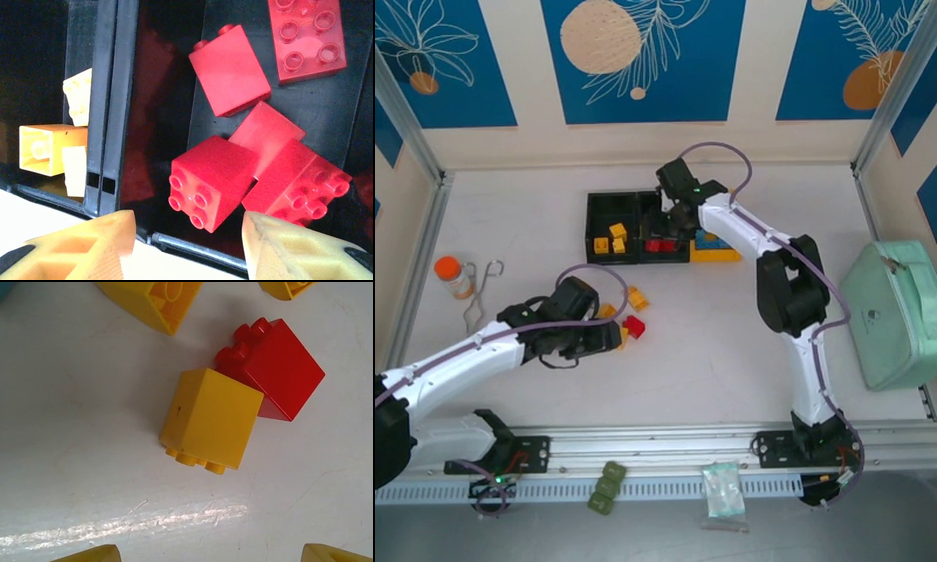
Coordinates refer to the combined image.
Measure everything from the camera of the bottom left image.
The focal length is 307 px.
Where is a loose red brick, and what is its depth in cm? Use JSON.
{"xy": [271, 368], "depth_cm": 14.2}
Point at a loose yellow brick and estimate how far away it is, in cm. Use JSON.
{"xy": [211, 420], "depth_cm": 13.4}
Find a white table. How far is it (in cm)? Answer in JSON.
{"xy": [57, 454], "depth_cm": 14.0}
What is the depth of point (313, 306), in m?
0.183
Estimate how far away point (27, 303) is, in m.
0.125
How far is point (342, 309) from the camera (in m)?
0.192
